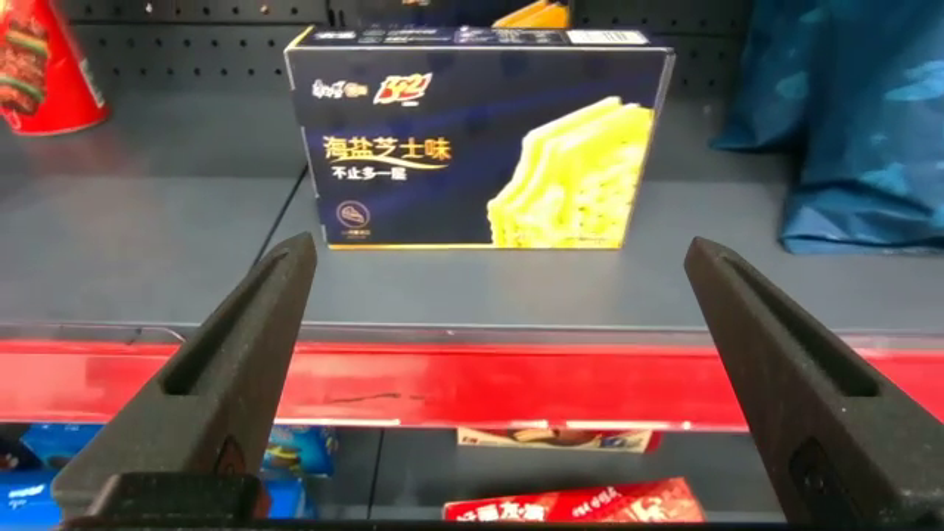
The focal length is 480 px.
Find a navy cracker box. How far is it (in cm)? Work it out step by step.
Location: (477, 126)
Endpoints: (304, 137), (649, 139)
Size in pixels = sqrt((649 - 304)^2 + (139 - 137)^2) = 345 px
Physical size: about 16.6 cm
Distance from the camera = focal length * physical size / size in pixels = 480 * 16.6 / 345 = 23.1 cm
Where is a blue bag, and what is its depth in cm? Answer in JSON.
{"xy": [866, 198], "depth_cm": 25.7}
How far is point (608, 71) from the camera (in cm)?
20.8
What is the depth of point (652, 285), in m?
0.248
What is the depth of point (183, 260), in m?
0.264
